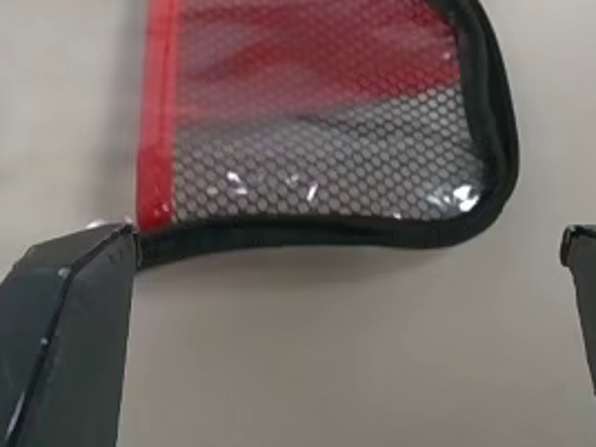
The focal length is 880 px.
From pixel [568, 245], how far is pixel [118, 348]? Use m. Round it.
0.06 metres
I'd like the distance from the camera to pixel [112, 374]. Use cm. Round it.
9 centimetres
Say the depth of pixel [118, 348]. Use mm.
92 millimetres
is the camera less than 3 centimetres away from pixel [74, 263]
Nope
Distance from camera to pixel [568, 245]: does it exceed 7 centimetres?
Yep
